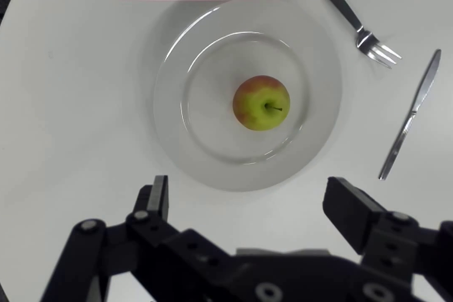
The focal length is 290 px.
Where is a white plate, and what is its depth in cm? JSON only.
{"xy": [176, 105], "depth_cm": 37.6}
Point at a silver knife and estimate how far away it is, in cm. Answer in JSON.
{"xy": [413, 113], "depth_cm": 44.0}
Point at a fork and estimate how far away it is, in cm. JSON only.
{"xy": [368, 40], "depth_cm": 39.1}
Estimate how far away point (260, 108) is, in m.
0.331
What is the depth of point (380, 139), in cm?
44.8
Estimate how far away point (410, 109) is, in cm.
43.8
